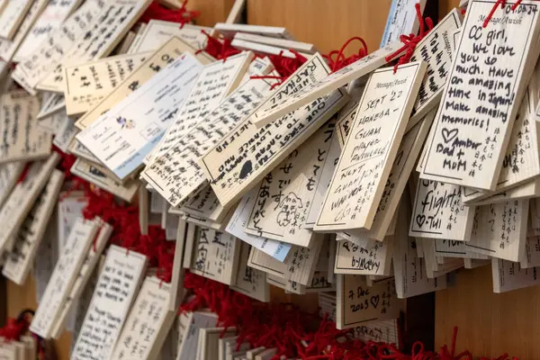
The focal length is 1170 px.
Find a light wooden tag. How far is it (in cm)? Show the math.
Location: (371, 148)
Endpoints: (337, 229), (407, 64)
Size in pixels = sqrt((407 - 337)^2 + (229 - 64)^2) = 179 px
True size ≈ 12.5 cm
Depth = focal length * true size / size in pixels = 1170 * 12.5 / 179 = 81.7 cm
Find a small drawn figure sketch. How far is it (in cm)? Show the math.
Location: (289, 210)
Endpoints: (283, 225), (294, 193)
Size in pixels = sqrt((294 - 283)^2 + (225 - 193)^2) = 34 px
True size ≈ 2.5 cm
Depth = focal length * true size / size in pixels = 1170 * 2.5 / 34 = 86.0 cm
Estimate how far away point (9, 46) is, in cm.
125.9
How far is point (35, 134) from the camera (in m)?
1.29
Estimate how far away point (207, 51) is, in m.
1.07
